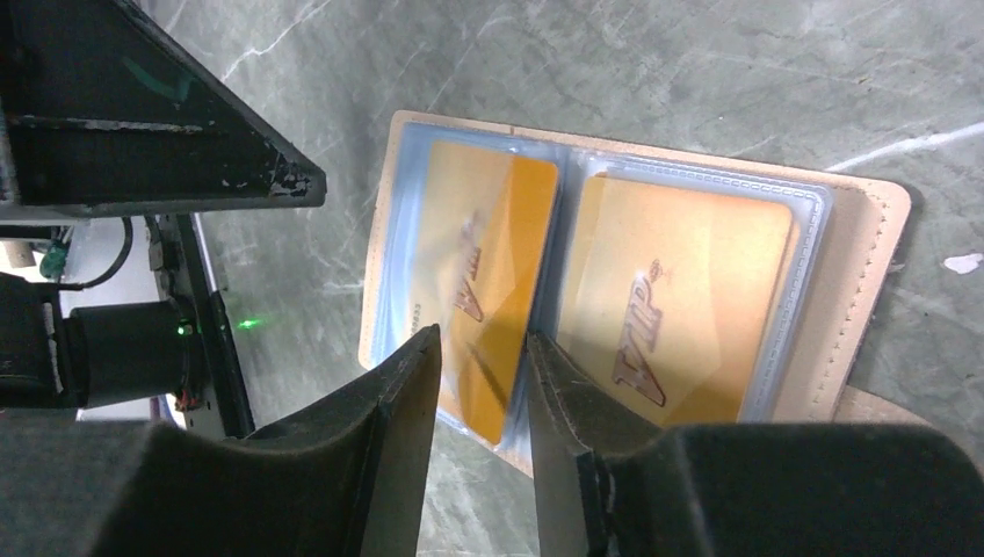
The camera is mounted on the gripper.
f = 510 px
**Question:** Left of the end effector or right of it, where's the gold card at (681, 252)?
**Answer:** The answer is right.

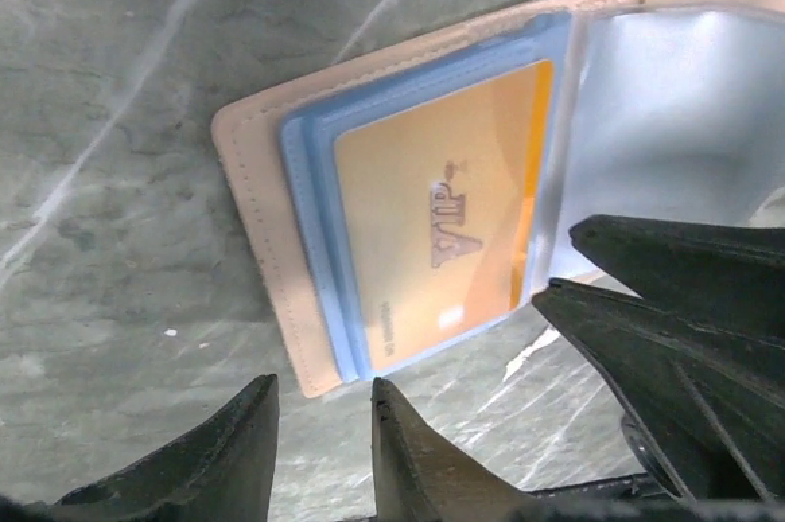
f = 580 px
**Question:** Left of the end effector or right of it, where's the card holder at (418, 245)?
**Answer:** The answer is right.

